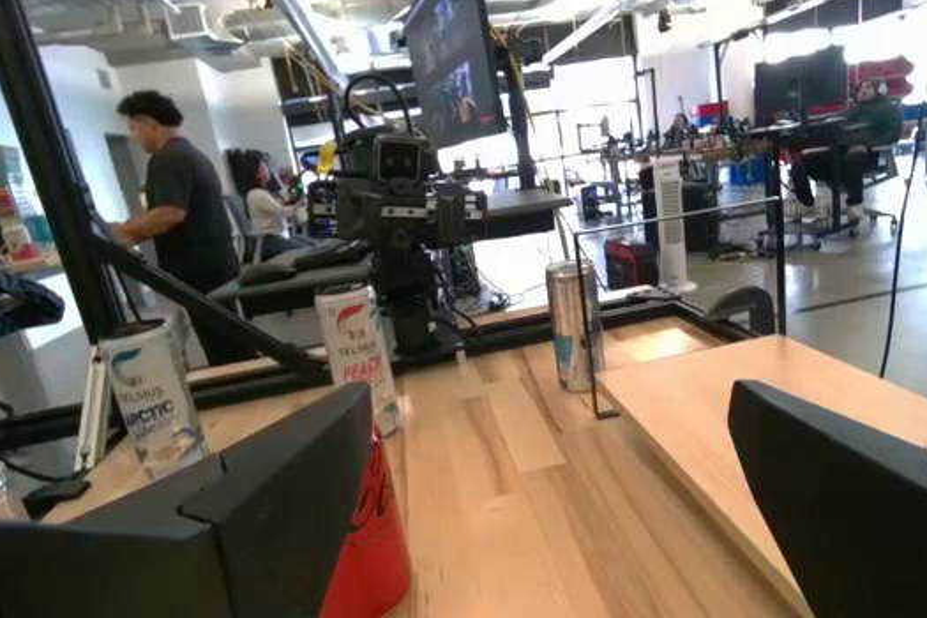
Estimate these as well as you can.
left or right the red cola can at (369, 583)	Left
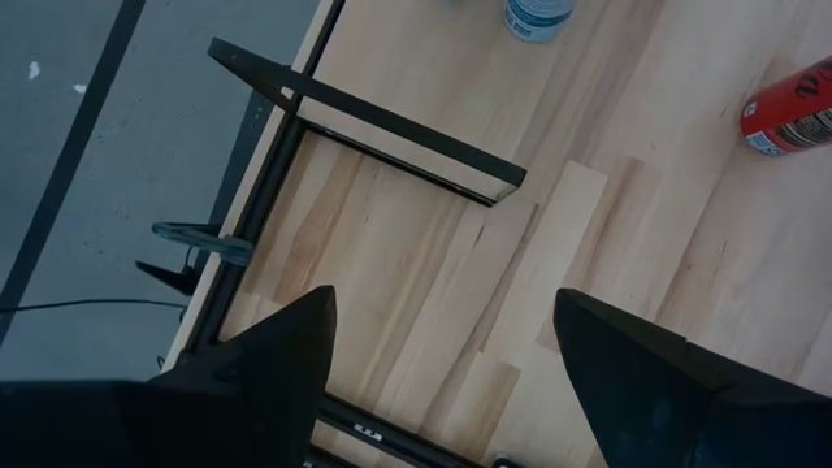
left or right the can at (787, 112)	Right
